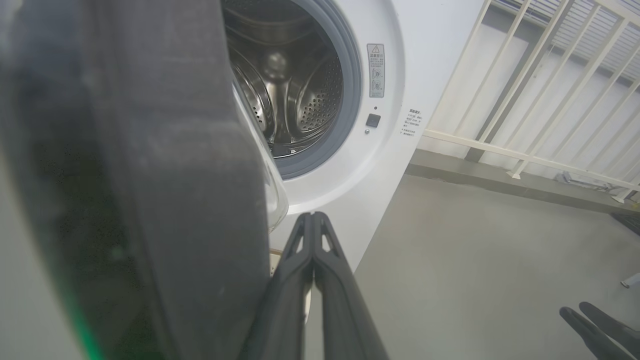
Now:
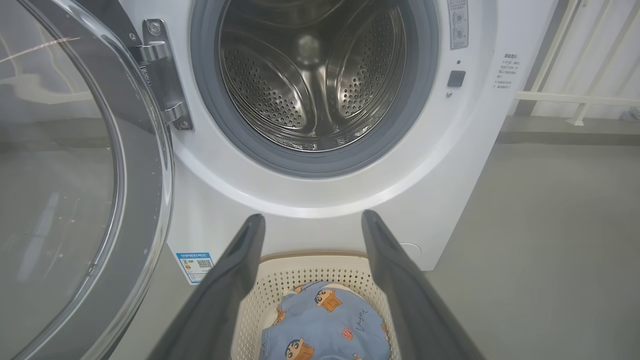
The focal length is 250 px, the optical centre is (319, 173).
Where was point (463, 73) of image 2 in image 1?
[378, 117]
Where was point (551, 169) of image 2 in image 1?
[481, 212]
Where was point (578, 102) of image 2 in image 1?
[518, 158]
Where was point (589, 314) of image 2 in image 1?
[473, 340]
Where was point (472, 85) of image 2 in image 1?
[385, 128]
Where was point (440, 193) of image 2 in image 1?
[355, 211]
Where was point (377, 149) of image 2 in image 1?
[305, 165]
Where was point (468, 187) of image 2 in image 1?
[379, 211]
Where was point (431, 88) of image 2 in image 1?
[353, 123]
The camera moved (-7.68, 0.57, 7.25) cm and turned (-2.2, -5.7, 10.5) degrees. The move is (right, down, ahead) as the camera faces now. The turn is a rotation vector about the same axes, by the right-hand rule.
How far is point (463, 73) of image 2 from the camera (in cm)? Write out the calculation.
Same point in image 1: (378, 117)
Lens distortion: small
Without the rotation = (378, 117) rotated by (2.2, 5.7, -10.5) degrees = (393, 93)
Disparity in x = 393 - 463 = -70 px
Pixels from centre = 393 - 319 = 74 px
Depth = (focal length * move right - pixels from centre * move ahead) / disparity = (250 * (-7.68) - 74 * 7.25) / (-70) = (-1920 - 536.5) / (-70) = -2456.5 / (-70) = 35.1 cm
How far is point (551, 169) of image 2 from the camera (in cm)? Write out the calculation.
Same point in image 1: (481, 212)
Lens distortion: too large to triangulate
Estimated depth: about 101.3 cm
